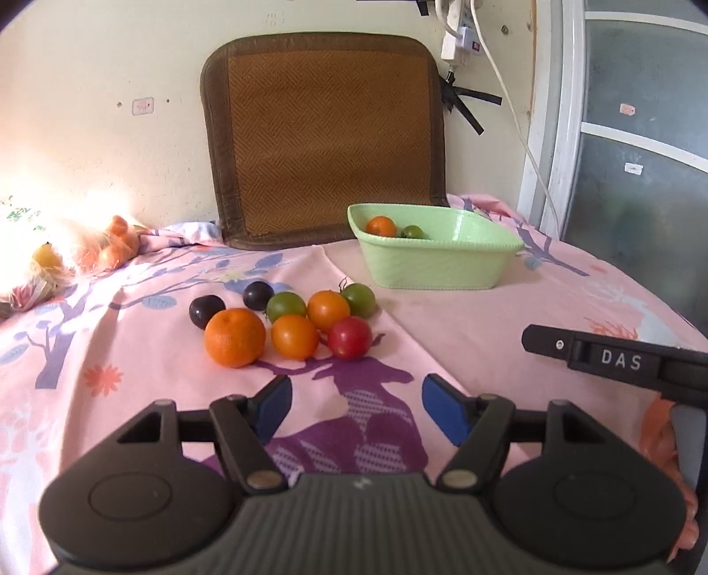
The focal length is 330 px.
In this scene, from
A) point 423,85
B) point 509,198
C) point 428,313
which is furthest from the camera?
point 509,198

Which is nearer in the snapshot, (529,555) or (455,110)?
(529,555)

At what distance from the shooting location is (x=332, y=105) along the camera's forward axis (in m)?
0.42

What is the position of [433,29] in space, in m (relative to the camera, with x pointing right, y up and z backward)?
(0.126, 0.481, -0.418)

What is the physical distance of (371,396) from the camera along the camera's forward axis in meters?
0.19

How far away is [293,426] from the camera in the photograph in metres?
0.16

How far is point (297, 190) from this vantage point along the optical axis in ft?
1.54

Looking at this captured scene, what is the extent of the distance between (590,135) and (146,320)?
76.8 cm

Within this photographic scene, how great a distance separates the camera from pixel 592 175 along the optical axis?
50.7cm

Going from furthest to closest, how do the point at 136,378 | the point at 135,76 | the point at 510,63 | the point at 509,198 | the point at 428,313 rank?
the point at 509,198 > the point at 510,63 > the point at 135,76 > the point at 428,313 > the point at 136,378

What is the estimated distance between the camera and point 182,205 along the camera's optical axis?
1.386 ft

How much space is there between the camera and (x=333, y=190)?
0.49 metres

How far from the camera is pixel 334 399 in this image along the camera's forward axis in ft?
0.59

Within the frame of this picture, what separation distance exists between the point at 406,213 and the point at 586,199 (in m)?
0.43

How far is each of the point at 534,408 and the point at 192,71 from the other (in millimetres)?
541

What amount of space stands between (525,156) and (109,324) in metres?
0.80

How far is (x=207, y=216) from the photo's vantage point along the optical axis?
44.7 cm

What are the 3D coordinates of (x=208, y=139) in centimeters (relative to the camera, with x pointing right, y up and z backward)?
(-21.6, 23.2, -38.7)

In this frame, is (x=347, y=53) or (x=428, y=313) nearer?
(x=428, y=313)

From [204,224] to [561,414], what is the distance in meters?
0.46

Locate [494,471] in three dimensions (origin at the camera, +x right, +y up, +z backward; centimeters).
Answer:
(3.0, -3.8, -6.4)

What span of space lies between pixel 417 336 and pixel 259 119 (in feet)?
1.23

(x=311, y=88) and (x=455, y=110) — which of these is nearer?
(x=311, y=88)
